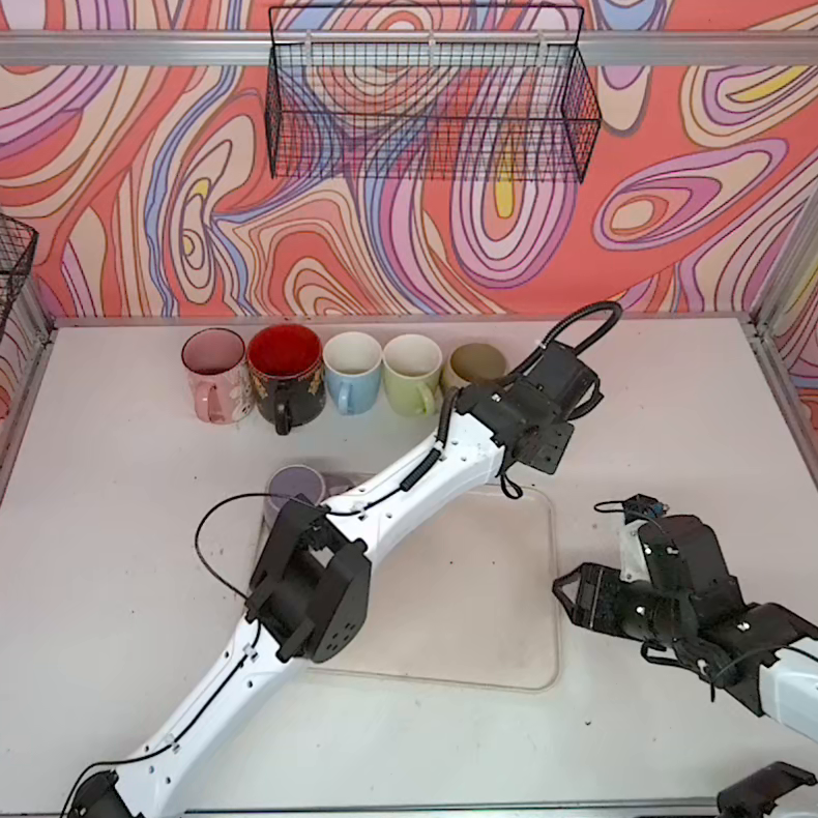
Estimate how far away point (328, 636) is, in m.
0.633
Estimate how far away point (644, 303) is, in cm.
126.3
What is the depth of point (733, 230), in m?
1.153
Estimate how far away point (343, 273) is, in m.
1.208
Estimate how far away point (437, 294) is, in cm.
124.2
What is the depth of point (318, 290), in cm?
123.0
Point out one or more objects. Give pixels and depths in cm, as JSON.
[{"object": "beige ceramic teapot", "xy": [461, 362], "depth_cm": 109.2}, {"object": "green mug", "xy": [412, 375], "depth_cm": 102.8}, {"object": "pink mug", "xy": [213, 361], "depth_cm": 106.4}, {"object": "purple mug", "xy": [294, 480], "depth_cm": 94.0}, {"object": "black skull mug", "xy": [287, 373], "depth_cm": 102.0}, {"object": "beige plastic tray", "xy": [468, 596], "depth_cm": 91.7}]
